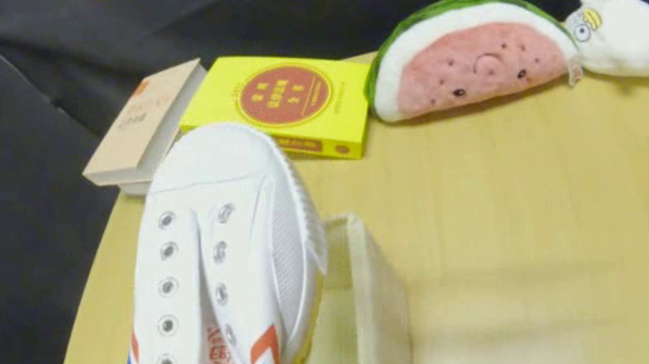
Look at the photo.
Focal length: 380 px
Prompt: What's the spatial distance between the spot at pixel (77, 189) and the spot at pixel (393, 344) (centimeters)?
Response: ~92.8 cm

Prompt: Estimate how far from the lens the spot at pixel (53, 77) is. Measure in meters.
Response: It's about 0.764 m away.

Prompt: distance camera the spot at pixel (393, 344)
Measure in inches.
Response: 10.1 in or so.

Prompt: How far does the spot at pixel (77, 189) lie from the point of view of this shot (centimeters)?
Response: Around 85.6 cm.

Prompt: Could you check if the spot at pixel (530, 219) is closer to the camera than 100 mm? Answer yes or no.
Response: no

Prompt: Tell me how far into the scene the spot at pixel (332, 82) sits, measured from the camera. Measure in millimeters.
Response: 552 mm.

